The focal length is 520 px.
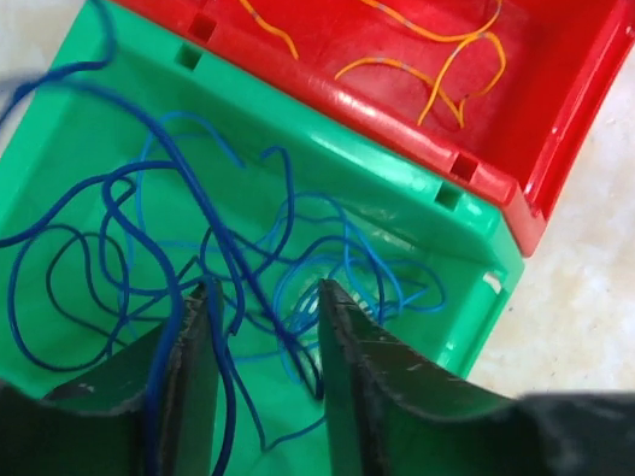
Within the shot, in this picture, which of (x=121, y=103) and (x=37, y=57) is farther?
(x=37, y=57)

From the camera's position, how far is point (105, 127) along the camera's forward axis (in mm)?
165

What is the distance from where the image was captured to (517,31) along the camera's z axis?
239 mm

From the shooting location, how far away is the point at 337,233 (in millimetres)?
228

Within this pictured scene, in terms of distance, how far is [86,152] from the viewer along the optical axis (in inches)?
6.36

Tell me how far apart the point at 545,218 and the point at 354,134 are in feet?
0.311

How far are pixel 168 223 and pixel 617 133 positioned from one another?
0.696 feet

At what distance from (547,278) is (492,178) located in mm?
109

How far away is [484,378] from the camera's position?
24.7 cm

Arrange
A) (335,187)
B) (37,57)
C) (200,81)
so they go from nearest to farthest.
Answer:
(200,81) → (335,187) → (37,57)

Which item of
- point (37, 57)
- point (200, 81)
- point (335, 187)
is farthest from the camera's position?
point (37, 57)

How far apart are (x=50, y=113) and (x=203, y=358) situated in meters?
0.100

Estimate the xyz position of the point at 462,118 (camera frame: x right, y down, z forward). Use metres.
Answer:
(0.064, -0.053, 0.237)

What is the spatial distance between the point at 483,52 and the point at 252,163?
0.390 ft

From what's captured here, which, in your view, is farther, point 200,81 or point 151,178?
point 151,178

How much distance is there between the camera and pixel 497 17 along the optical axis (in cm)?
23.9

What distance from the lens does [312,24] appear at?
9.04 inches

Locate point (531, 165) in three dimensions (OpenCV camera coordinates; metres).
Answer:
(0.080, -0.027, 0.202)

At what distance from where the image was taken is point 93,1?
0.146 meters

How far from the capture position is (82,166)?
6.43 inches

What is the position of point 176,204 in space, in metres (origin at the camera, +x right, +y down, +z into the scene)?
(-0.061, -0.014, 0.218)

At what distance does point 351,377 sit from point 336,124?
0.301 feet
